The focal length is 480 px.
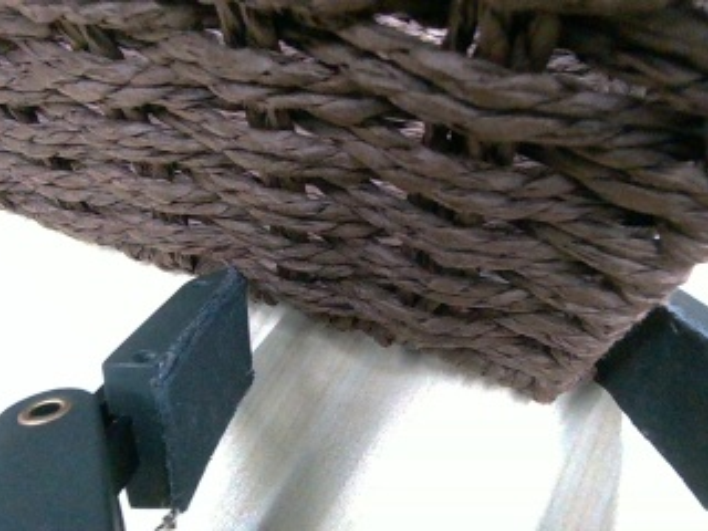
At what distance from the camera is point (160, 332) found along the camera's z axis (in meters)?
0.068

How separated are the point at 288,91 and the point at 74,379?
0.252 feet

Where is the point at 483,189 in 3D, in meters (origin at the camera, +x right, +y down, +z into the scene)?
(0.016, -0.009, 0.059)

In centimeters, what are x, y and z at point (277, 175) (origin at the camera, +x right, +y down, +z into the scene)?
(-1.2, -1.4, 7.5)

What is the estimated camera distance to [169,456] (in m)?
0.063

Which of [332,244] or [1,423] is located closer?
[1,423]

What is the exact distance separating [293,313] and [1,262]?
77 millimetres

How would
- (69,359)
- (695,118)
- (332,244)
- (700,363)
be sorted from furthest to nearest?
(69,359)
(332,244)
(700,363)
(695,118)

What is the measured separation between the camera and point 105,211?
0.106m

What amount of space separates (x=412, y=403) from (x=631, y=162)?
0.069 metres

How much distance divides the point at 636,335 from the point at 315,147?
0.059 m

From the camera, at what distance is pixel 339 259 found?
0.086 metres

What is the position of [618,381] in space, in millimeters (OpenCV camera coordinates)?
(46, 20, 81)

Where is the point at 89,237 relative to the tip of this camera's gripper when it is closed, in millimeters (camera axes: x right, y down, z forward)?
(-79, -14, 6)

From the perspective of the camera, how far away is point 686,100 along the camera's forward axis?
0.124 feet

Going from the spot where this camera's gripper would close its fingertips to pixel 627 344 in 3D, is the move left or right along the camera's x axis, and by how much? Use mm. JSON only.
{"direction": "right", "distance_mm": 30}

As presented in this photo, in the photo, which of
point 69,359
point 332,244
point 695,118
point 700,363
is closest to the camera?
point 695,118

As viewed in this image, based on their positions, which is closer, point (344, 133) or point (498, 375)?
point (344, 133)

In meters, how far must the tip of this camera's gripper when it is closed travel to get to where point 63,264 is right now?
0.088

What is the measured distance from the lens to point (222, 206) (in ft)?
0.289

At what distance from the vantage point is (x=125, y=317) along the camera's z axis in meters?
0.111

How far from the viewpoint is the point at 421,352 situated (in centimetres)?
10.5

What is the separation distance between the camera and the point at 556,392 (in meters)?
0.089

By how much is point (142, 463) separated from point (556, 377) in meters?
0.062

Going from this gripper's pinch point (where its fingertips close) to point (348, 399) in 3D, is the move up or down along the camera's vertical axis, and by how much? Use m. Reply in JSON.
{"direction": "down", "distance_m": 0.021}

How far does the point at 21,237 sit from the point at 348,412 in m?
0.095

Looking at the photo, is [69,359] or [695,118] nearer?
[695,118]
